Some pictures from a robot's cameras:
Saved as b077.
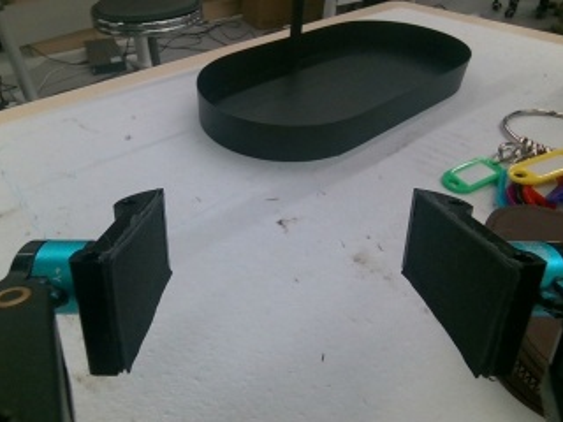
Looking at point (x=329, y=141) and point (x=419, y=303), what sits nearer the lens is point (x=419, y=303).
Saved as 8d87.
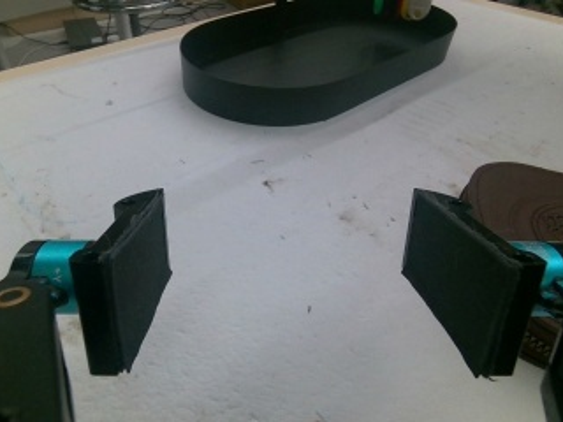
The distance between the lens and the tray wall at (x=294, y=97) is 26.5 centimetres.
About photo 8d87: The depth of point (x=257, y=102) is 26.6 centimetres.
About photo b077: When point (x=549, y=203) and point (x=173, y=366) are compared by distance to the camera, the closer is point (x=173, y=366).
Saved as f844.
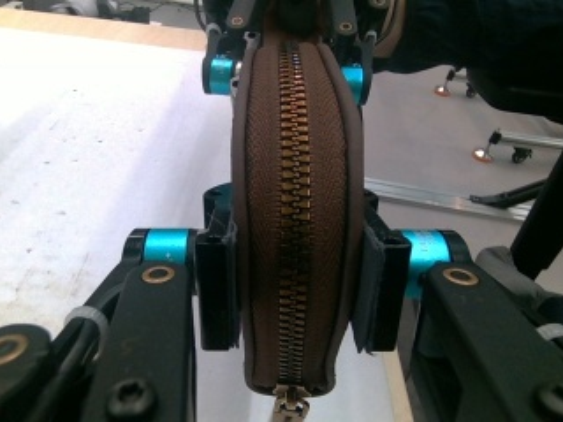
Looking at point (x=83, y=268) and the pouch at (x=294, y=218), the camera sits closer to the pouch at (x=294, y=218).
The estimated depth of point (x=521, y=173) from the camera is 163.1 centimetres.
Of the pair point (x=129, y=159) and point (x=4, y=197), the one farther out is point (x=129, y=159).
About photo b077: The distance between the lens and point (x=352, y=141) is 29.4 centimetres.
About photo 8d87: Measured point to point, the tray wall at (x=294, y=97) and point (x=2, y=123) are 21.2 centimetres apart.
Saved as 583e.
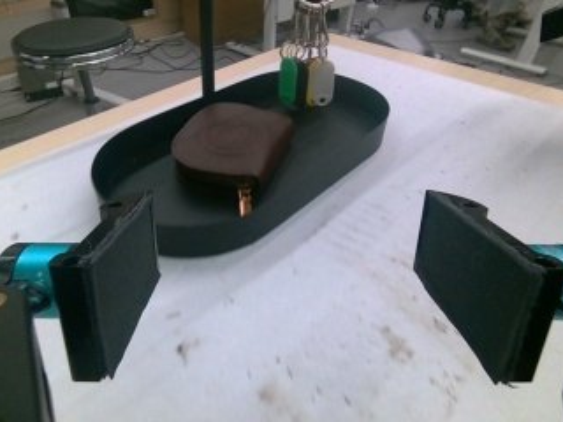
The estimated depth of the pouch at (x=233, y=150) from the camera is 30.1 centimetres.
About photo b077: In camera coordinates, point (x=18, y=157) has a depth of 27.7 centimetres.
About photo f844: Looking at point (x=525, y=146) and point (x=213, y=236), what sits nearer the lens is point (x=213, y=236).
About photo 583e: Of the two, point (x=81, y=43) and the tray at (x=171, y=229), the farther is point (x=81, y=43).
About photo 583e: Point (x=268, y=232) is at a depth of 27.1 centimetres.
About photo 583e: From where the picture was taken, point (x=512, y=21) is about 273.8 centimetres away.
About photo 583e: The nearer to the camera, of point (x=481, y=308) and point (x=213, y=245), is point (x=481, y=308).
